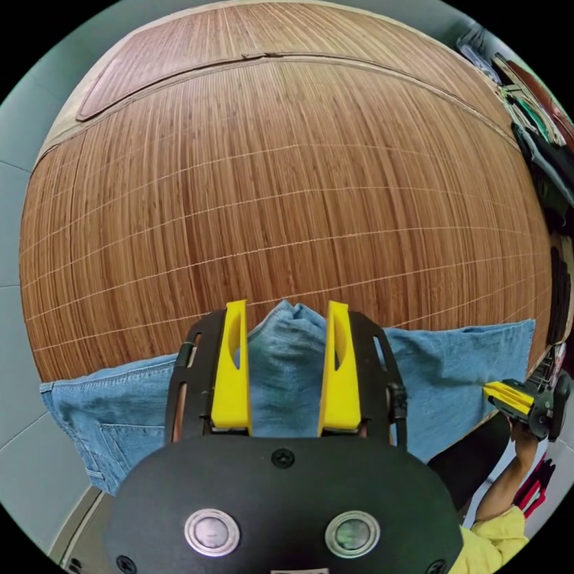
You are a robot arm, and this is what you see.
The camera sees the spot at (330, 229) at a depth of 20.5 cm.
In camera coordinates, the spot at (392, 278) has a depth of 21.4 cm.
Out of the spot at (119, 223) and the spot at (126, 377), closest to the camera is the spot at (126, 377).
